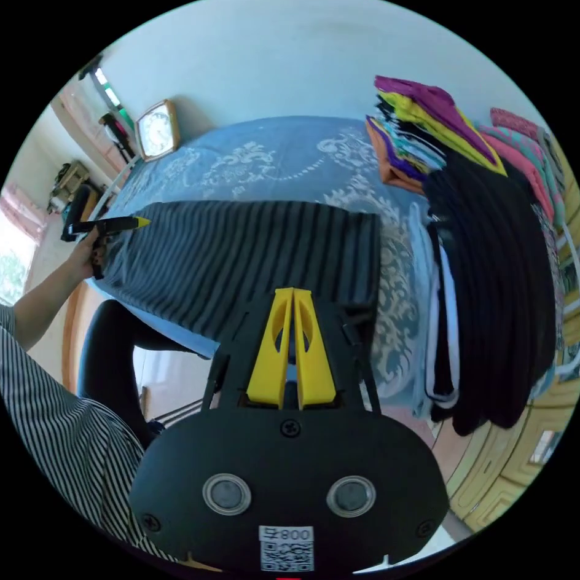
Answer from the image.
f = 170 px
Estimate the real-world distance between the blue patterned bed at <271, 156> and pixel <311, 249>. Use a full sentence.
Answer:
Going straight from the blue patterned bed at <271, 156> to pixel <311, 249> covers 46.3 centimetres.
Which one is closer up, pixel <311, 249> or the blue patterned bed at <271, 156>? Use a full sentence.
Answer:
Measured from the camera, the closer of pixel <311, 249> and the blue patterned bed at <271, 156> is pixel <311, 249>.
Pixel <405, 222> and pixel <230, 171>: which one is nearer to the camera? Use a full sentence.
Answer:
For pixel <405, 222> versus pixel <230, 171>, closer to the camera is pixel <405, 222>.
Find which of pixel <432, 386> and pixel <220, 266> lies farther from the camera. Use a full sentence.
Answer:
Comparing pixel <220, 266> and pixel <432, 386>, the more distant object is pixel <220, 266>.
